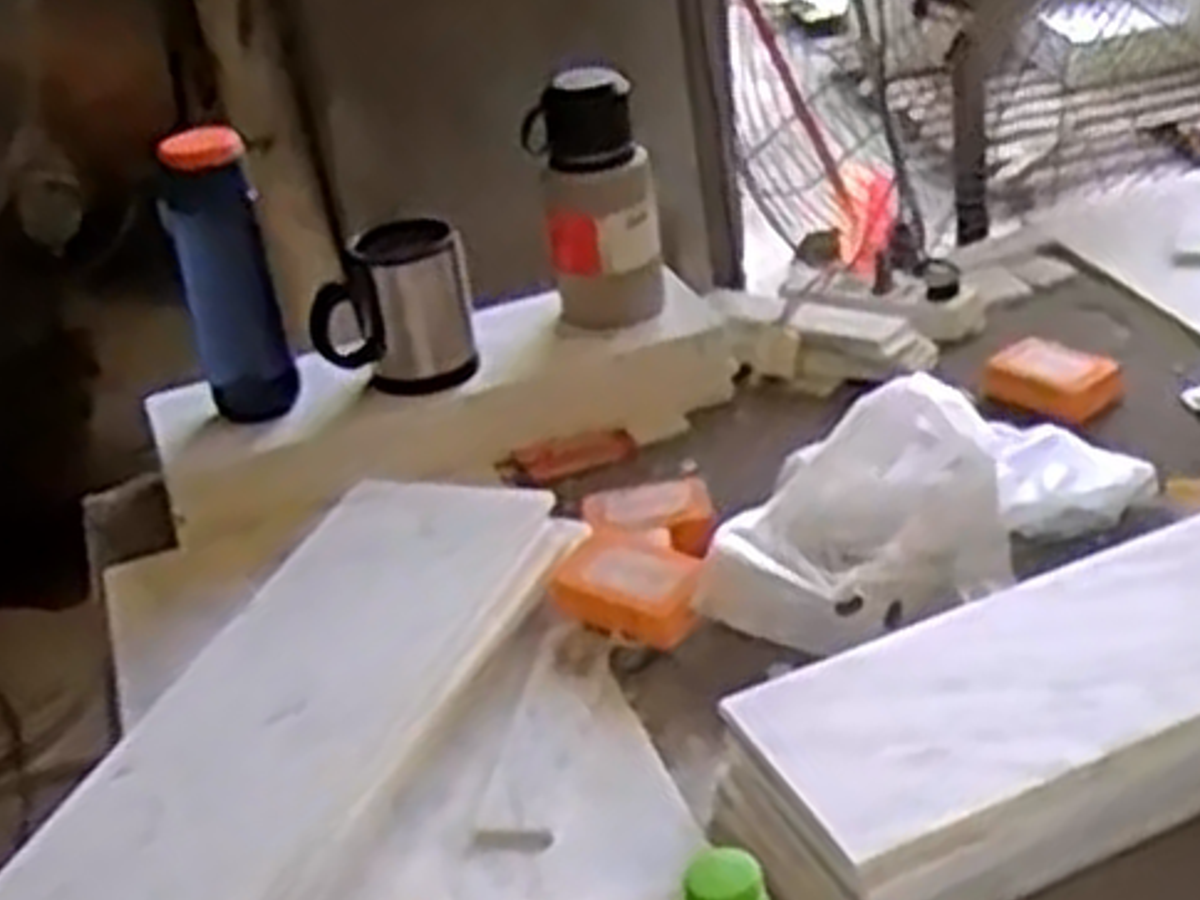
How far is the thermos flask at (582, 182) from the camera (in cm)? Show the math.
Endpoints: (568, 67), (627, 329)
True size ~ 21.8 cm
Size in the image = sqrt((627 - 568)**2 + (329 - 67)**2) = 269 px
Focal length ~ 1810 px
Distance from the camera = focal length * true size / size in the image = 1810 * 21.8 / 269 = 146.7 cm
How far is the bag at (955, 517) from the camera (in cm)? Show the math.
Endpoints: (709, 618), (1056, 425)
True size ~ 26.7 cm
Size in the image = sqrt((1056 - 709)**2 + (618 - 425)**2) = 397 px
Distance from the camera = focal length * true size / size in the image = 1810 * 26.7 / 397 = 121.7 cm
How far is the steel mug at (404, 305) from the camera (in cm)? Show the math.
Endpoints: (400, 218), (399, 396)
True size ~ 14.0 cm
Size in the image = sqrt((400 - 399)**2 + (396 - 218)**2) = 178 px
Distance from the camera = focal length * true size / size in the image = 1810 * 14.0 / 178 = 142.4 cm
